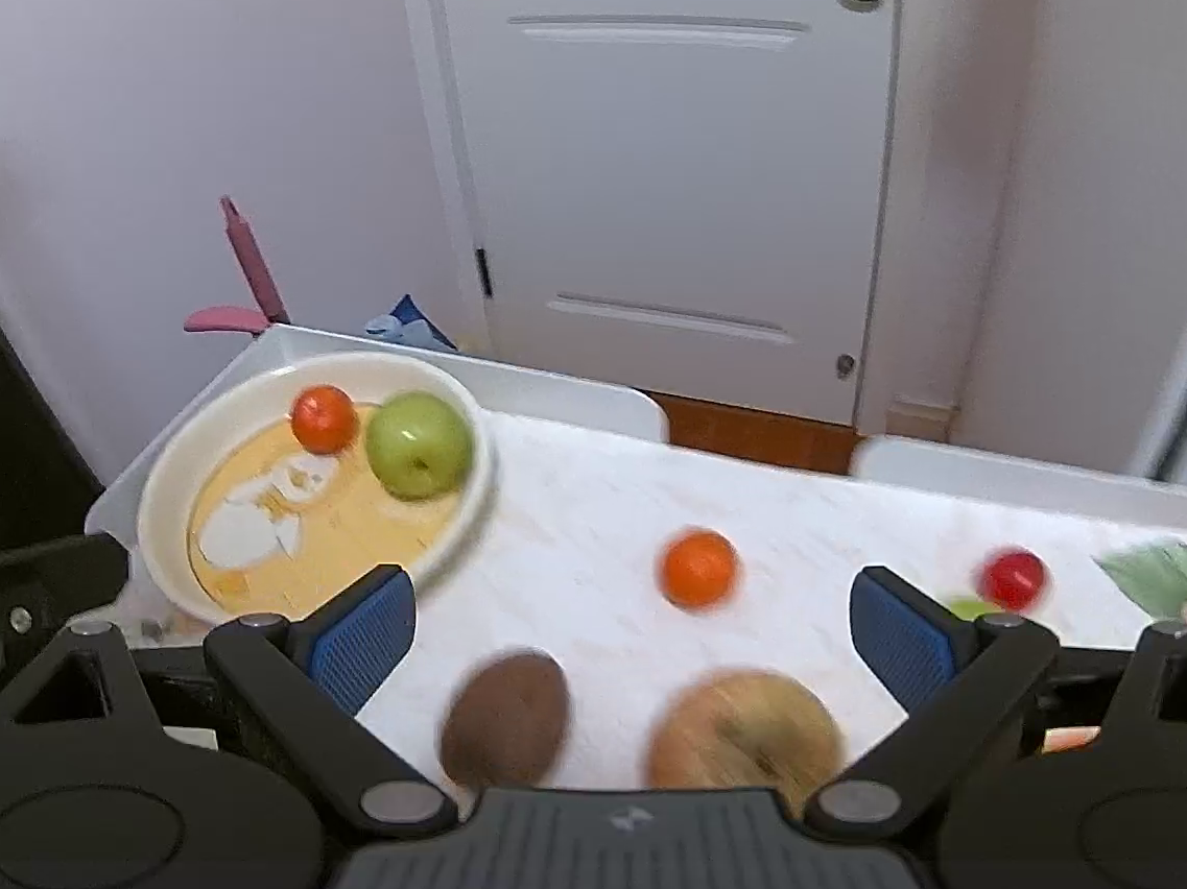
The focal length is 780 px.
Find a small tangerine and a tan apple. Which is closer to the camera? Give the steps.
Small tangerine: pixel (323, 418), depth ≈ 41.8 cm
Tan apple: pixel (745, 731), depth ≈ 23.9 cm
Depths: 23.9 < 41.8
Closer to the camera: tan apple
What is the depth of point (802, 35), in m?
1.052
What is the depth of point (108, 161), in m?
0.741
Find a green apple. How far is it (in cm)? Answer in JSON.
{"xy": [420, 445], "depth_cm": 37.9}
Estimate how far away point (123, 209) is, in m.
0.781
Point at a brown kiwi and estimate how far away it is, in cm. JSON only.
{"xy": [505, 716], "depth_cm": 27.6}
